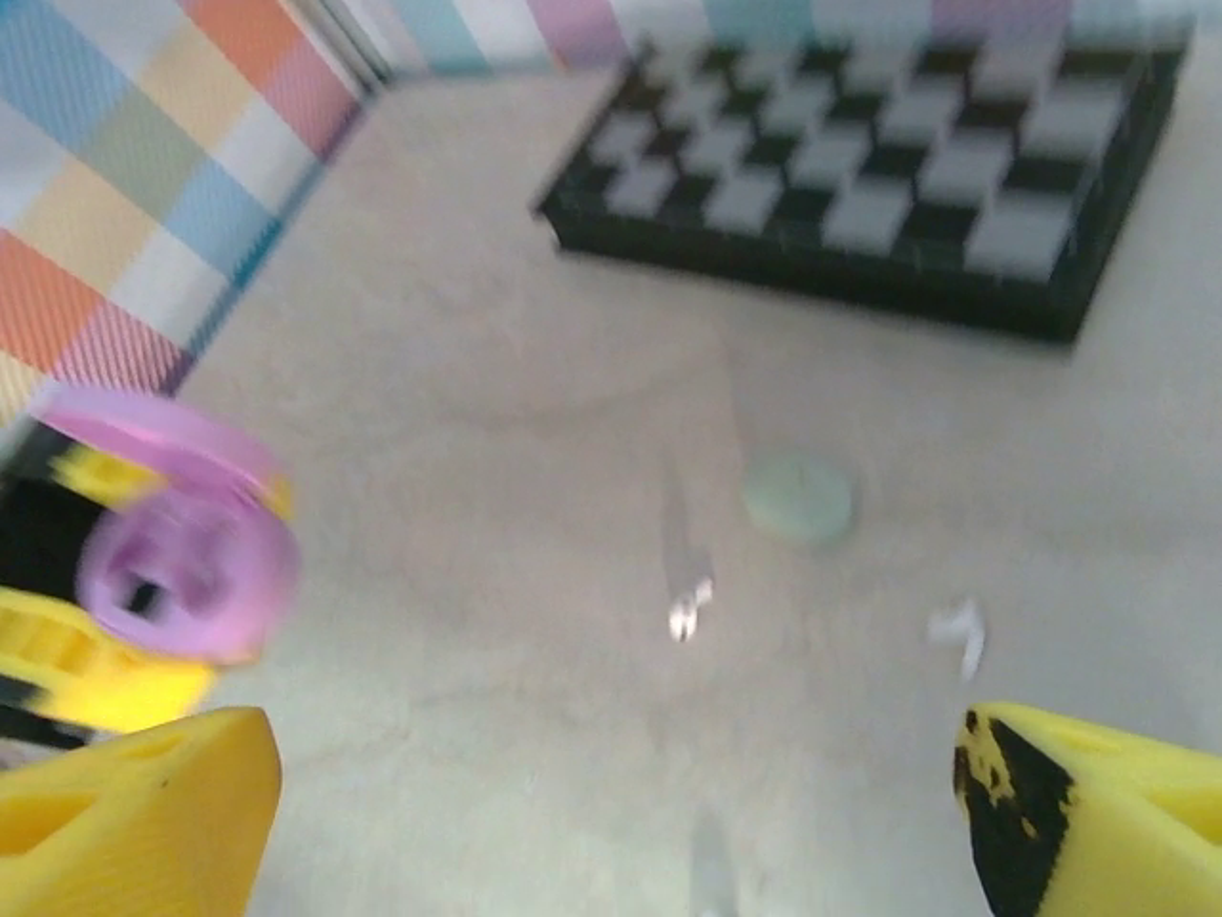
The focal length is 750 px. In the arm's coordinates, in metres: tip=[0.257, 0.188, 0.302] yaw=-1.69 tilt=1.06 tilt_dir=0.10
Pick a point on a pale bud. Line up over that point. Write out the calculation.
Pale bud: at (961, 635)
Going straight down, the gripper lands at: (855, 873)
Gap right in the picture ≈ 0.064 m
Gap up in the picture ≈ 0.093 m
Picture right, in the arm's axes = (cos(yaw), sin(yaw)) = (cos(-1.69), sin(-1.69)) = (-0.119, -0.993)
Picture up, in the arm's axes = (-sin(yaw), cos(yaw)) = (0.993, -0.119)
Move = gap right × picture right + gap up × picture up = 0.064 × (-0.119, -0.993) + 0.093 × (0.993, -0.119) = (0.085, -0.075) m
New position = tip + move = (0.257, 0.188) + (0.085, -0.075) = (0.342, 0.113) m
Length of the move = √(0.085² + (-0.075)²) = 0.113 m
Lined up before the move (within 0.02 m)? 0.113 ≥ 0.02, so no
